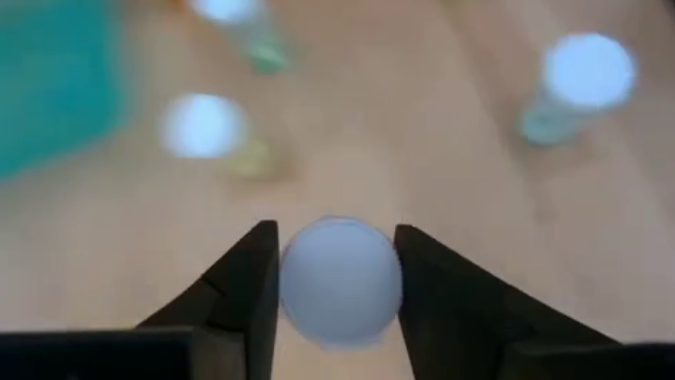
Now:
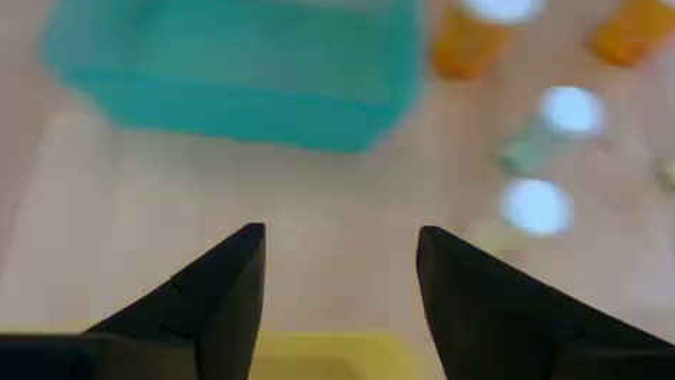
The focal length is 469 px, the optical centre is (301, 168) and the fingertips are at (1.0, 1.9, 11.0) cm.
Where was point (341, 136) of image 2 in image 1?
[81, 125]
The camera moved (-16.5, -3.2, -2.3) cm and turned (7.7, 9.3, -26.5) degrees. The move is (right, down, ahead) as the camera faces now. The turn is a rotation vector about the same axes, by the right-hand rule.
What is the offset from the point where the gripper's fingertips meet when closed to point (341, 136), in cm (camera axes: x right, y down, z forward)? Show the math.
Match in image 1: (81, 125)
Lens distortion: small
Without the rotation = (81, 125) rotated by (-7.7, -9.3, 26.5) degrees = (20, 67)
Parallax in x = 20 - 341 = -321 px
Pixels from centre = 20 - 301 = -281 px
Depth = (focal length * move right - pixels from centre * move ahead) / parallax = (469 * (-16.5) - (-281) * (-2.3)) / (-321) = (-7738.5 - 646.3) / (-321) = -8384.8 / (-321) = 26.1 cm
Right of the camera = (x - centre x) * depth / focal length = (341 - 301) * 26.1 / 469 = 2.2 cm
Down from the camera = (y - centre y) * depth / focal length = (136 - 168) * 26.1 / 469 = -1.8 cm
From the fingertips = (right, down, depth) - fingertips = (2.2, -1.8, 26.1) - (1.0, 1.9, 11.0) = (1.2, -3.7, 15.1) cm
Between the fingers? no
